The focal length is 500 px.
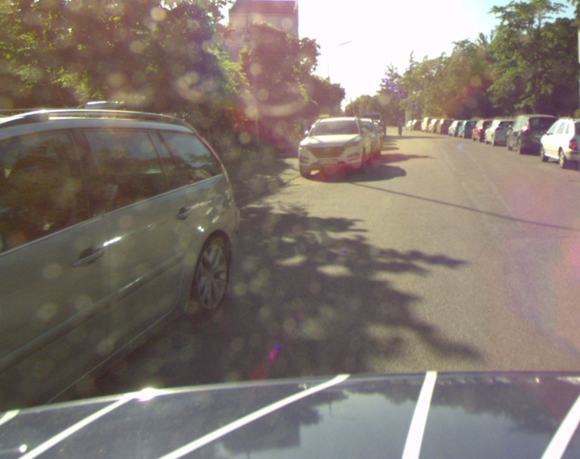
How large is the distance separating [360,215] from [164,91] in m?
10.7

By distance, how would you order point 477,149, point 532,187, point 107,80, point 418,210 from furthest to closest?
1. point 477,149
2. point 107,80
3. point 532,187
4. point 418,210

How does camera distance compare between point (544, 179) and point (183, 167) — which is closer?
point (183, 167)

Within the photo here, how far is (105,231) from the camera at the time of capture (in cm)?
352

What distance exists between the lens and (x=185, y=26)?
15.3 m

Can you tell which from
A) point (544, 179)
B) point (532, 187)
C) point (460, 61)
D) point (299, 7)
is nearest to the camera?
point (532, 187)

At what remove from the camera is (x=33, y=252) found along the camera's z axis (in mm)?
3175

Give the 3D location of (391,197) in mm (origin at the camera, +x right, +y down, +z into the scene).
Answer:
(2108, -596, 10272)

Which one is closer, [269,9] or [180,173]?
[180,173]

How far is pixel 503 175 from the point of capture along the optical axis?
11782mm

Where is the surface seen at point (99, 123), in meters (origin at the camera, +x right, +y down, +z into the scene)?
(-7.24, -4.37, 22.58)

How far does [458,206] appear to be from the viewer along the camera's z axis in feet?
27.3

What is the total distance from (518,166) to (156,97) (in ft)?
38.1

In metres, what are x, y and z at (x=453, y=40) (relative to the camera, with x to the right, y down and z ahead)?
(22.83, -26.34, 65.61)

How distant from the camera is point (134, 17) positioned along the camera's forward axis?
13.0 meters

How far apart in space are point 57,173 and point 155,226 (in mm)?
760

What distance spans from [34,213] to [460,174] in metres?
11.0

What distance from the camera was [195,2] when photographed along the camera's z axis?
1356cm

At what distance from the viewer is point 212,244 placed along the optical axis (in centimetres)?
450

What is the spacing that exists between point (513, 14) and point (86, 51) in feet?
124

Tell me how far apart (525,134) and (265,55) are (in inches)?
619

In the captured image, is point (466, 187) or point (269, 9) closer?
point (466, 187)

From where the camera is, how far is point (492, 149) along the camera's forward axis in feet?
68.5
